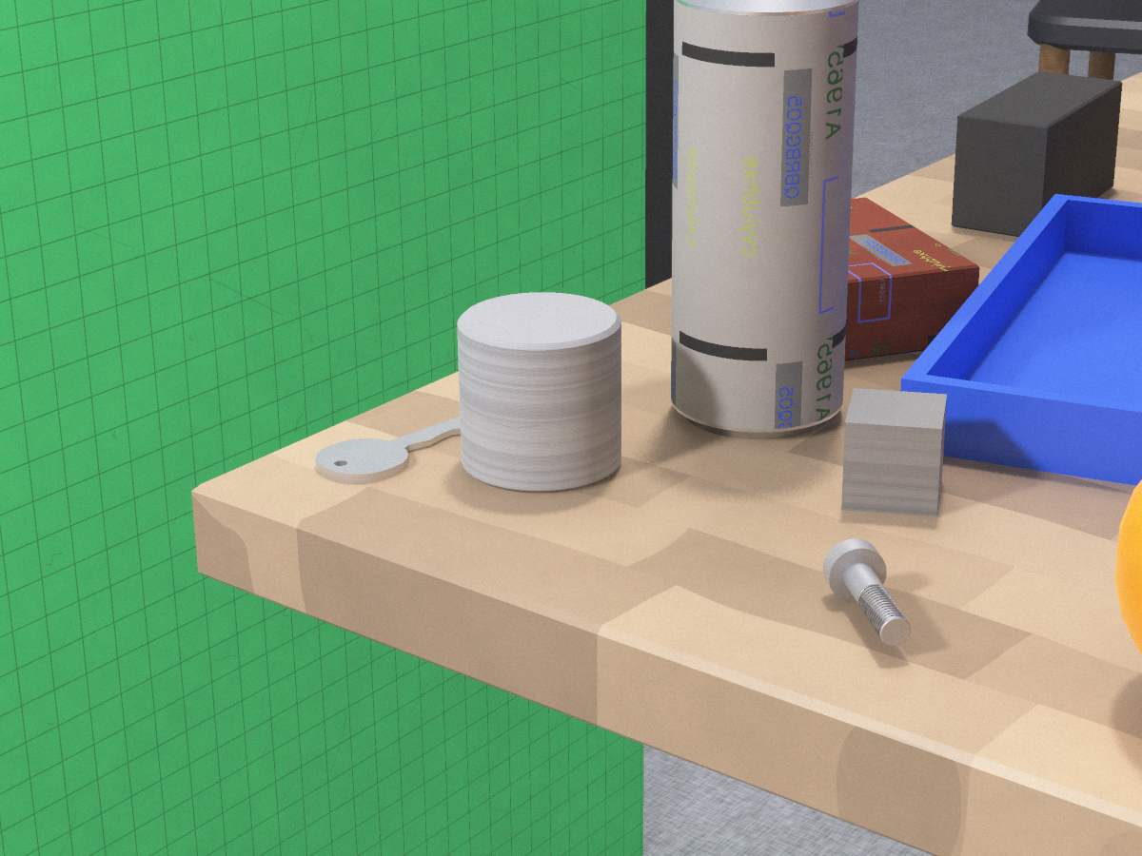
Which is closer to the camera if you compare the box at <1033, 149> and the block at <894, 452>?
the block
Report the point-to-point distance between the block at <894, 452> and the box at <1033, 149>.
10 inches
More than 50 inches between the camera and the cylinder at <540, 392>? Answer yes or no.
no
